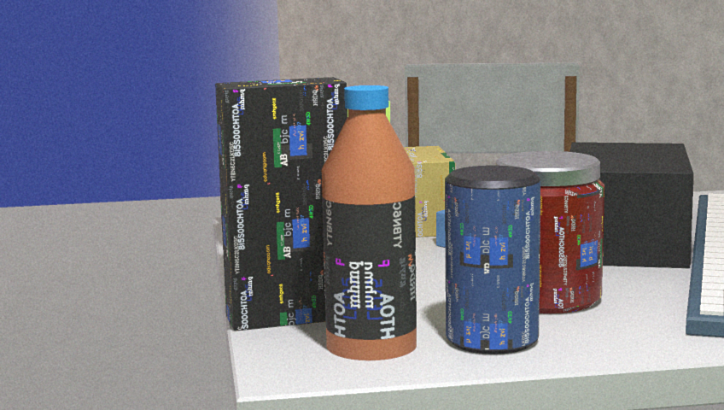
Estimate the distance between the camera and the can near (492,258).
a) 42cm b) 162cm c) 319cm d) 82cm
d
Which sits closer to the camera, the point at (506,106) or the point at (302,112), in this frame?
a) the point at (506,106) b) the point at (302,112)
b
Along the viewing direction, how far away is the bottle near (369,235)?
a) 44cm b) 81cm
b
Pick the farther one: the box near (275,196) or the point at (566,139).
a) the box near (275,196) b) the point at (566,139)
b
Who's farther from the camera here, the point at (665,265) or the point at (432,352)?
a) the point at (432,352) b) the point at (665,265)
b
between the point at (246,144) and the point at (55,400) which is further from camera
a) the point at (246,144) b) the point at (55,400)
b
